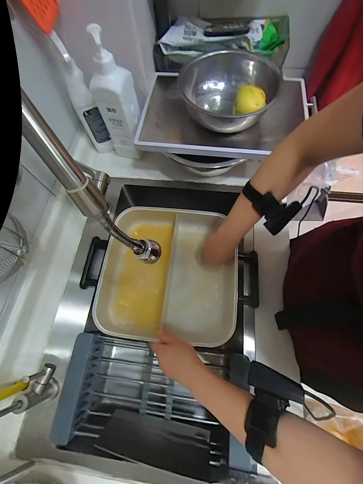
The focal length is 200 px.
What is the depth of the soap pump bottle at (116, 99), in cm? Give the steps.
Edges: (98, 24), (127, 158)
True span ~ 33.8 cm
Span in the image = sqrt((127 - 98)**2 + (158 - 24)**2) = 137 px
Depth = focal length * true span / span in the image = 200 * 33.8 / 137 = 49.3 cm
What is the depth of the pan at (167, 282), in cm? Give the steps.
Edges: (98, 281), (238, 281)
True span ~ 34.8 cm
Span in the image = 238 - 98 = 140 px
Depth = focal length * true span / span in the image = 200 * 34.8 / 140 = 49.7 cm
